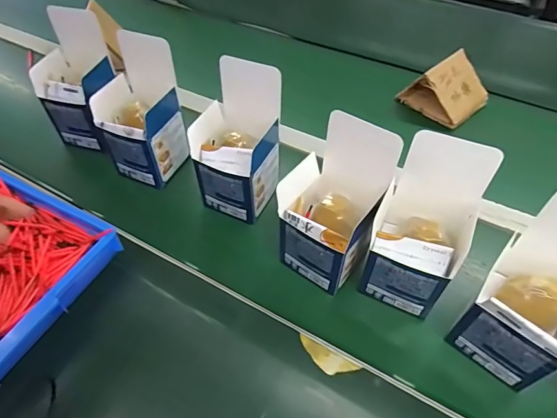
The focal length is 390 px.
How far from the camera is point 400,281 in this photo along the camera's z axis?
0.411 meters

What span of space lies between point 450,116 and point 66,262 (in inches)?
23.21

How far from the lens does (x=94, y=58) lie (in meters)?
0.636

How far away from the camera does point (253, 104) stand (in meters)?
0.475

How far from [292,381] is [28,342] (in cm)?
27.8

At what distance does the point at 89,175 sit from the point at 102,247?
0.979 feet

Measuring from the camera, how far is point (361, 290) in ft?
1.512

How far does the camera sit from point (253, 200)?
1.655 feet

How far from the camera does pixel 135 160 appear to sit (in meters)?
0.548

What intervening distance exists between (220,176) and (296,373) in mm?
244

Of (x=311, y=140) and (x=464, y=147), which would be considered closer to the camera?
(x=464, y=147)

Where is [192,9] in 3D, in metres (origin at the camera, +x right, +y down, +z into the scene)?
(-0.210, -0.487, 0.957)

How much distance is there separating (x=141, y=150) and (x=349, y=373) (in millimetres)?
377

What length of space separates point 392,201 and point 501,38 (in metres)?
0.627

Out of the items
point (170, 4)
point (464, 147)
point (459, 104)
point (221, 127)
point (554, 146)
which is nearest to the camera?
point (464, 147)

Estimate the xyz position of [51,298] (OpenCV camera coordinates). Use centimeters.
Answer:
(-23.7, 9.4, 40.9)

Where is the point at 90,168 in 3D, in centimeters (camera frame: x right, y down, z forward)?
(-32.9, -7.2, 68.5)

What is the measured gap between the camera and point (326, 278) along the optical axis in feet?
1.469

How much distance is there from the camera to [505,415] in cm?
41.7

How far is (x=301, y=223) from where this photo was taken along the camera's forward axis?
42.9 centimetres

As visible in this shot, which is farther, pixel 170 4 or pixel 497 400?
pixel 170 4

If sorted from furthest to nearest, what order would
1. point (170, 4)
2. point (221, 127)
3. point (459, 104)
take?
point (170, 4)
point (459, 104)
point (221, 127)

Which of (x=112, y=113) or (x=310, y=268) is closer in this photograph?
(x=310, y=268)
